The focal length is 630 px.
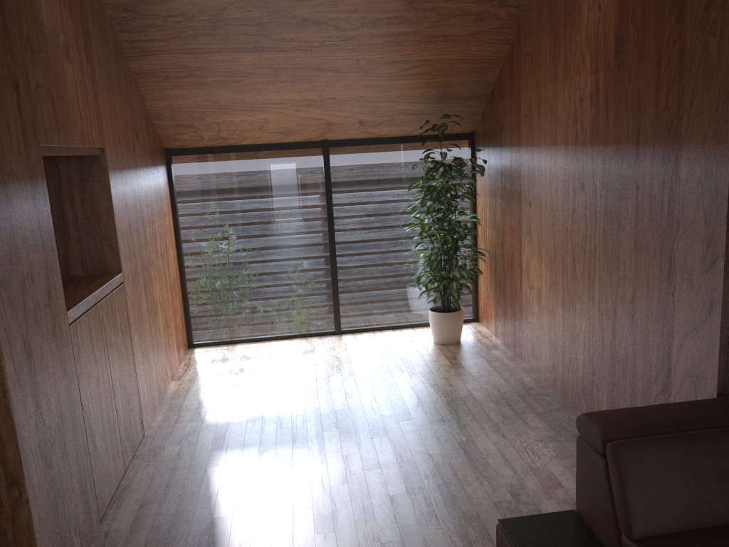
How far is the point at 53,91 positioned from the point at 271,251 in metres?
2.57

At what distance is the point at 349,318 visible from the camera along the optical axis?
5184 millimetres

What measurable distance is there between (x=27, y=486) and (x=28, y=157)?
3.65ft

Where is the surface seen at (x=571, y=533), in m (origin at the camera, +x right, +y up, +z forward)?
(0.66, -0.86, 2.11)

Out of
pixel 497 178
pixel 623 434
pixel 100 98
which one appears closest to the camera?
pixel 623 434

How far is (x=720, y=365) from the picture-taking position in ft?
7.45

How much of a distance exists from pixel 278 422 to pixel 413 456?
879 mm

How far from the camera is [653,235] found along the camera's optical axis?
2.61 m

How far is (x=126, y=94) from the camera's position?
3688 millimetres

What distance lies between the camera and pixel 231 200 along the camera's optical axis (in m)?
4.88

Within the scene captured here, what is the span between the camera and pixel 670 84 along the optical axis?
242 cm

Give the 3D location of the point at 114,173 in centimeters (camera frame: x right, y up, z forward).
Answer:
(-136, 54, 330)

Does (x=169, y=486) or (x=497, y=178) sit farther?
(x=497, y=178)

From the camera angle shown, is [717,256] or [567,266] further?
[567,266]

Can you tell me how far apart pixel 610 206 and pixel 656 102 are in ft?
1.85

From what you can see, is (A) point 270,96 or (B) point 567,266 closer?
(B) point 567,266

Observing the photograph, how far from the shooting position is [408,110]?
462 centimetres

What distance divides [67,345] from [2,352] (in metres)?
0.54

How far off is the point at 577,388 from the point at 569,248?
0.77 meters

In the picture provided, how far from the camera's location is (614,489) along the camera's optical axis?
1.93m

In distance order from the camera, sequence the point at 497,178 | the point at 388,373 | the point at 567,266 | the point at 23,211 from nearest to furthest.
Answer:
the point at 23,211, the point at 567,266, the point at 388,373, the point at 497,178

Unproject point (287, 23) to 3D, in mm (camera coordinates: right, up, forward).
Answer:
(-502, 1466, 3645)

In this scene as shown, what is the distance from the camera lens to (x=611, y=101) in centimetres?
286
